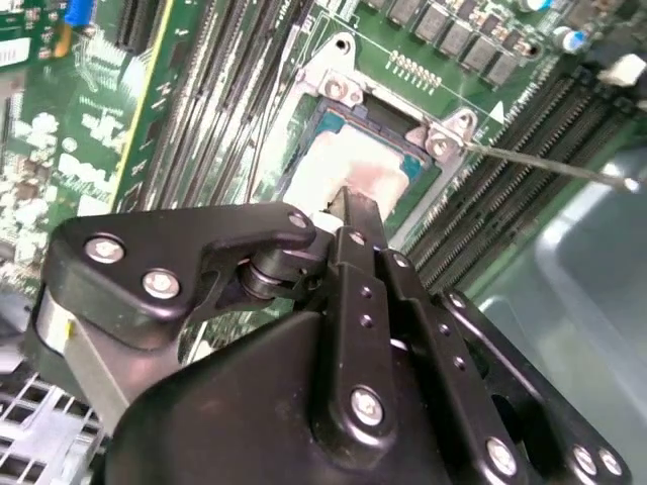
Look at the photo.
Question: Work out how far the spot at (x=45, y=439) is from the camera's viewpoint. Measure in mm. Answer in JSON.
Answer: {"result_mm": 226}

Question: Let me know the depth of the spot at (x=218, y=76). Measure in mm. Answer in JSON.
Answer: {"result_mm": 149}

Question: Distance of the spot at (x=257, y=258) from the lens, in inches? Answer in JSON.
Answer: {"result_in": 4.2}

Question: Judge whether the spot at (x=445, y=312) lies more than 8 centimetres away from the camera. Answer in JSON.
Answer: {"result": true}

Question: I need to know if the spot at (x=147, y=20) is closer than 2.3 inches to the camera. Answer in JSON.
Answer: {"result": false}

